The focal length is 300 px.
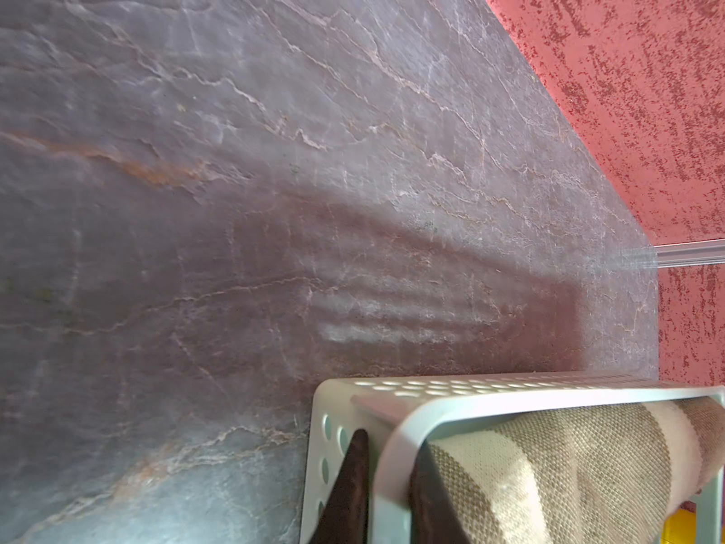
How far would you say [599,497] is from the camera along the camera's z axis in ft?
0.44

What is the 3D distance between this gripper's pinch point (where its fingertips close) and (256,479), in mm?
69

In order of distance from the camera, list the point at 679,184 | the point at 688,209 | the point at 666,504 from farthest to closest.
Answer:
the point at 688,209
the point at 679,184
the point at 666,504

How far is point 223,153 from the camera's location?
0.432 feet

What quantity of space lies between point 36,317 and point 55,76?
0.07 metres

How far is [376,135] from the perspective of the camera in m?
0.18

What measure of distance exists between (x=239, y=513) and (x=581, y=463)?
0.498 ft

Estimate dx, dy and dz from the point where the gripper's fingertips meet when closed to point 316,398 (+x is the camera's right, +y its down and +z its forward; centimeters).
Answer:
(-2.8, 0.4, 4.5)

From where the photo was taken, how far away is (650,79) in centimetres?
29.5

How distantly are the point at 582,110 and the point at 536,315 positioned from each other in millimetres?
262

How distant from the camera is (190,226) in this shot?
123 millimetres

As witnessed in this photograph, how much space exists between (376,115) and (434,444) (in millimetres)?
162

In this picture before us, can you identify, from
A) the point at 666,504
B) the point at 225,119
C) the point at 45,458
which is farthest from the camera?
the point at 666,504

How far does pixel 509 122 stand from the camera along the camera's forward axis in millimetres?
267

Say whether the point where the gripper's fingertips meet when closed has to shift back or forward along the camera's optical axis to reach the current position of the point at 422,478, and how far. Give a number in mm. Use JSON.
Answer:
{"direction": "back", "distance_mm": 23}

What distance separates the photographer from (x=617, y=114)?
342mm

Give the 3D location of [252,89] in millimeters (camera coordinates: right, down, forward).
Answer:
(-48, -76, 140)

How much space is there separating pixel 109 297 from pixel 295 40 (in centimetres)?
13.4

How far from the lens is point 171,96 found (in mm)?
123

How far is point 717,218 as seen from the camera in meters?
0.46

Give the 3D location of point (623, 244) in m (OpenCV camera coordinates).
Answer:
(0.403, -0.040, 0.434)

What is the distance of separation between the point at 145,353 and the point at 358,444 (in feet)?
0.27

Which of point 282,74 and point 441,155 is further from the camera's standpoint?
point 441,155

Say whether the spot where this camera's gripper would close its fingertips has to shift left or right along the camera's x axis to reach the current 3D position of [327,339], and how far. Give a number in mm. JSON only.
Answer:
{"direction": "left", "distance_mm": 25}

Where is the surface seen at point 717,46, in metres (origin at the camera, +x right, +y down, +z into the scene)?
(0.329, -0.196, 0.252)

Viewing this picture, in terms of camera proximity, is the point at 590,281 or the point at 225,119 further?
the point at 590,281

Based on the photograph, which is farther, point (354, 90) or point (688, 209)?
point (688, 209)
